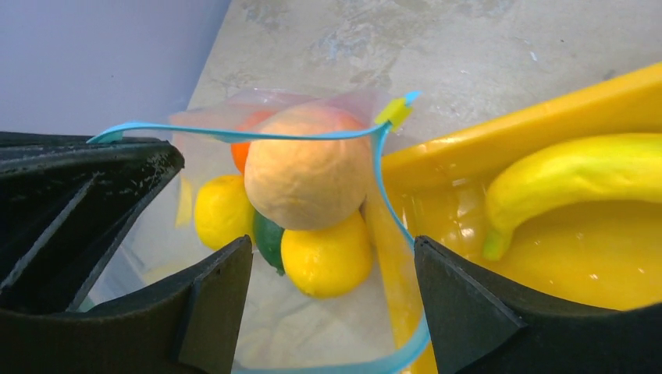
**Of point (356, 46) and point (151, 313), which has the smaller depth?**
Point (151, 313).

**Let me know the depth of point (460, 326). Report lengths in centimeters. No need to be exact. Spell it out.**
Ten centimetres.

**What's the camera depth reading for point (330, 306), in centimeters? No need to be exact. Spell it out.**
Thirty-two centimetres.

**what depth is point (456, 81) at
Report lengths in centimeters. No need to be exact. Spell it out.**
Twenty-nine centimetres.

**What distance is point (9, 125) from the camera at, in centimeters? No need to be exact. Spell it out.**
Thirty-eight centimetres.

